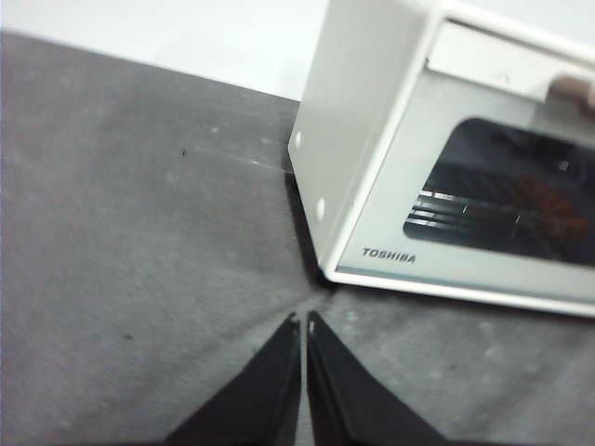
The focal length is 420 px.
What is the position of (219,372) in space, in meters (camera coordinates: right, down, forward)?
(-0.048, 0.084, 0.239)

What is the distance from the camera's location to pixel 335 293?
1.065 ft

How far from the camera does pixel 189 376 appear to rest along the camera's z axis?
0.231 metres

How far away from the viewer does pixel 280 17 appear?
0.626 meters

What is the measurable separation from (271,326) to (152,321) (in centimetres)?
7.5

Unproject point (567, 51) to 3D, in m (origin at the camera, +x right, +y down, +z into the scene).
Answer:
(0.137, -0.090, 0.220)

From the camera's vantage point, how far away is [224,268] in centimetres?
31.0

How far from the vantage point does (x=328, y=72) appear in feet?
1.124

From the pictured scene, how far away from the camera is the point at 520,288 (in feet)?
1.093

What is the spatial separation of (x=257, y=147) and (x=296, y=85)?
0.754ft

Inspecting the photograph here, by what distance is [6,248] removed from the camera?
0.873 feet

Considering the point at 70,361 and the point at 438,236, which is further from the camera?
the point at 438,236

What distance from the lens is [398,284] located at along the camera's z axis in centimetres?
30.5

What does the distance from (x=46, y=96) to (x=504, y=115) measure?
0.451 meters

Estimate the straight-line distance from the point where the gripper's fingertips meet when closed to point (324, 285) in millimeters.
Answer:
198

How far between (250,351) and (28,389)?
0.113 meters

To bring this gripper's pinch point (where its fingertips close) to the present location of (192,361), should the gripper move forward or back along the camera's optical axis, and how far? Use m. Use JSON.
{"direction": "forward", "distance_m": 0.107}

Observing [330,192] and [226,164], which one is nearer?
[330,192]

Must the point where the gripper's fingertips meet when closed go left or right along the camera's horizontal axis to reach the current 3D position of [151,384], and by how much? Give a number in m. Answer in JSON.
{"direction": "left", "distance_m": 0.080}

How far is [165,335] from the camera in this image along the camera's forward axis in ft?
0.814

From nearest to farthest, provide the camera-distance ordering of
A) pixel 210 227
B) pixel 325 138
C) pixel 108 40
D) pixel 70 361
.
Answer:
pixel 70 361 → pixel 325 138 → pixel 210 227 → pixel 108 40

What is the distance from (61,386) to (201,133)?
13.40 inches

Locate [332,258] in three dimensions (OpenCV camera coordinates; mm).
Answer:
(19, 24, 284)

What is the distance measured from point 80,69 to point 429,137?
494mm

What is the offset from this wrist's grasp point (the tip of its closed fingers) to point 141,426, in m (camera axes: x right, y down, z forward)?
(-0.077, 0.070, 0.069)

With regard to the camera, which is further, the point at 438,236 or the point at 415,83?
the point at 438,236

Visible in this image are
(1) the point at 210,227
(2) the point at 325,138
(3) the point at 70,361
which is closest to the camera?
(3) the point at 70,361
